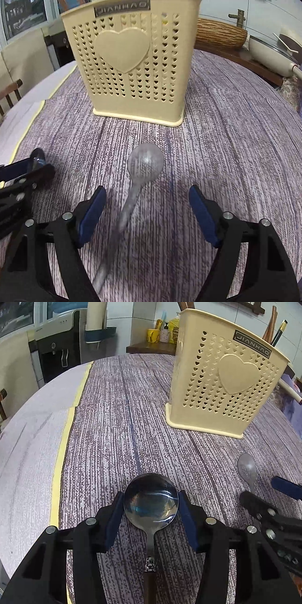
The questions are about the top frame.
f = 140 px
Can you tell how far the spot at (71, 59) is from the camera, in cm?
Approximately 63.4cm.

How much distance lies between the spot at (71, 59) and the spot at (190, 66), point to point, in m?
Approximately 0.870m.

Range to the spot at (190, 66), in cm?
Approximately 11.8cm.

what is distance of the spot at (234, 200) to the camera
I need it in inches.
Approximately 4.7in.

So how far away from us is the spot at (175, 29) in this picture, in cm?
Approximately 8.4cm.

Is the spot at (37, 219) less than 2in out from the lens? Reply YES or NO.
NO.

